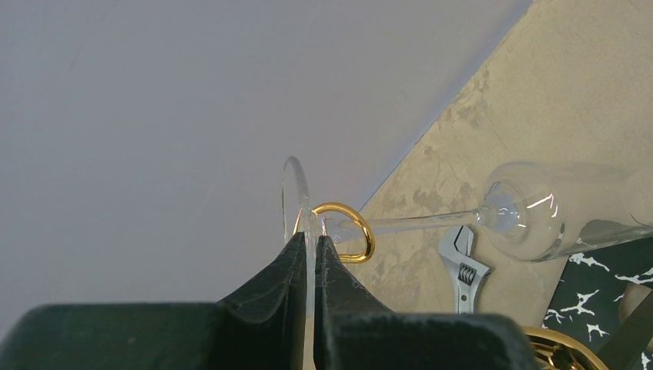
**distance from camera to the spot at <94, 220>, in cm?**
37.5

**Tell me the distance between the spot at <276, 280> and the spot at <105, 119>. Give it in cm.**
30.3

**Between the spot at <175, 206> and the spot at <105, 119>, which is nearer the lens?**
spot at <105, 119>

**Is distance camera to the spot at <503, 18> smaller than 61 cm?**
Yes.

**The spot at <590, 343> and the spot at <276, 280>: which is further from the camera?**
spot at <590, 343>

**What's the range from the camera to the spot at <124, 80>, in cm?**
28.9

**Please compute the straight-line distance between the spot at <94, 220> and the spot at <503, 18>. Give it in cm.**
54.3

